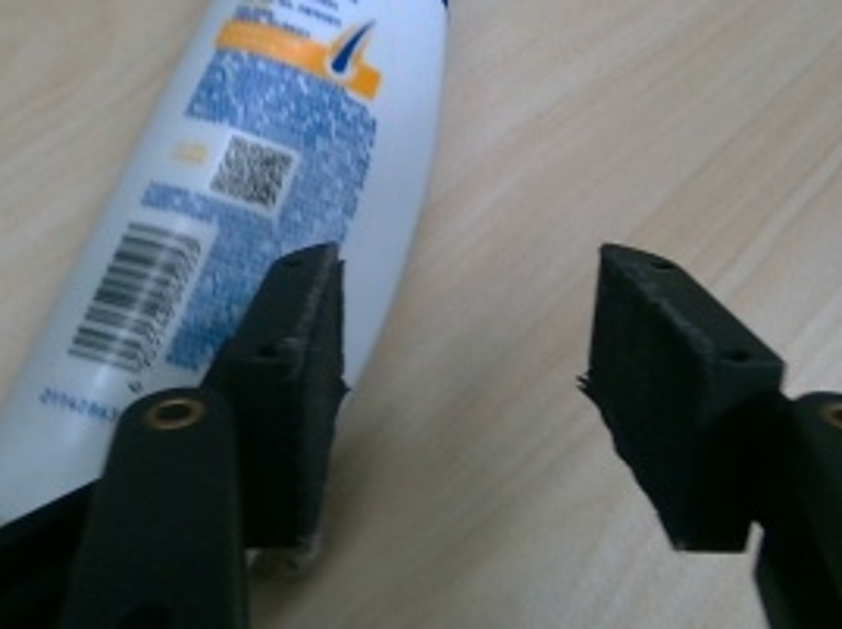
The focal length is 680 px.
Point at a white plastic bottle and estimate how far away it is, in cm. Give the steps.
Location: (283, 154)
Edge pixels: (133, 160), (392, 293)
Apparent span = sqrt((392 - 133)^2 + (293 - 160)^2) = 291 px
Real span ≈ 5.9 cm
Distance = focal length * real span / apparent span = 680 * 5.9 / 291 = 13.8 cm
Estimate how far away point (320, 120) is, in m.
0.139
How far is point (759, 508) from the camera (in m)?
0.072
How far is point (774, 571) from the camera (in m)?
0.068
